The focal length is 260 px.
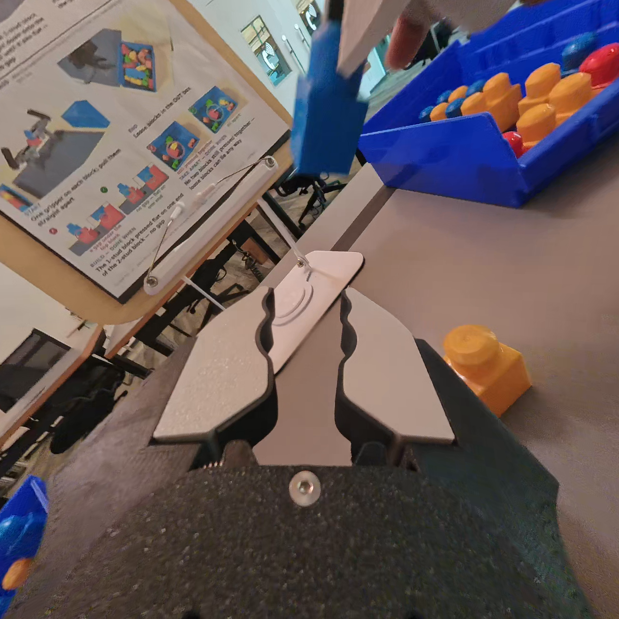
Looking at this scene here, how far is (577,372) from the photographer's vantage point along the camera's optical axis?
0.15 metres

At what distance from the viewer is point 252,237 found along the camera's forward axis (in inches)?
75.29

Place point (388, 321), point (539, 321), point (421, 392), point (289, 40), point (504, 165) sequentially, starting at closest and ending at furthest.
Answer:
point (421, 392) < point (388, 321) < point (539, 321) < point (504, 165) < point (289, 40)

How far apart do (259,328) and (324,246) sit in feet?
1.31

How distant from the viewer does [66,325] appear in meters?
3.53

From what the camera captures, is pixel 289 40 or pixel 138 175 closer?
pixel 138 175

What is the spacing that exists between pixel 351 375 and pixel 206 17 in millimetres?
5616

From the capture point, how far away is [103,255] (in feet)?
0.90

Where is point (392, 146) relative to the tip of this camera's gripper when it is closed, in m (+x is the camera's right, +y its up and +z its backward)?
(0.111, 0.205, -0.199)

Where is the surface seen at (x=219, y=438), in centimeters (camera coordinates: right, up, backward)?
(-2.2, -3.1, -6.2)

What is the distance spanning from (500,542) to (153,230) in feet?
1.12

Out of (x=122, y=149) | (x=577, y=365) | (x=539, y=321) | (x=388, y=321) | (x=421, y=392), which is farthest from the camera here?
(x=122, y=149)

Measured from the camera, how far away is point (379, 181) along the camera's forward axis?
0.50m

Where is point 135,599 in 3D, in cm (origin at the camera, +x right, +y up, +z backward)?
(-2.5, -4.1, -3.7)

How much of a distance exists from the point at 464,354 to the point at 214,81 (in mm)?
380

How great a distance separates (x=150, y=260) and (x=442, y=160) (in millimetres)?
338

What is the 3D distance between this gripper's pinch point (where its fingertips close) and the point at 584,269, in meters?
0.20

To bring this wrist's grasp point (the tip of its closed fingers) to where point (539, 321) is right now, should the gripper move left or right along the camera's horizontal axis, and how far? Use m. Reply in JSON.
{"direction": "right", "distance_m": 0.163}

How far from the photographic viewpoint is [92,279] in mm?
271

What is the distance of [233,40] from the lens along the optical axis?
3.85 metres

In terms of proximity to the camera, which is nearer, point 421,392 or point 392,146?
point 421,392

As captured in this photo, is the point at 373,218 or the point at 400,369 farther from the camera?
the point at 373,218

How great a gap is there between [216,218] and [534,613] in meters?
0.32

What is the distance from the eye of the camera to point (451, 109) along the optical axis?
0.36 metres

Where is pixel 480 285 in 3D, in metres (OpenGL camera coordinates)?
(0.151, 0.021, -0.228)

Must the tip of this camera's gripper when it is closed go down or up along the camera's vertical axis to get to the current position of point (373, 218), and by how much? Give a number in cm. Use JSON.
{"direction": "up", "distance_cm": 14.0}

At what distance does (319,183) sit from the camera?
2.44 metres
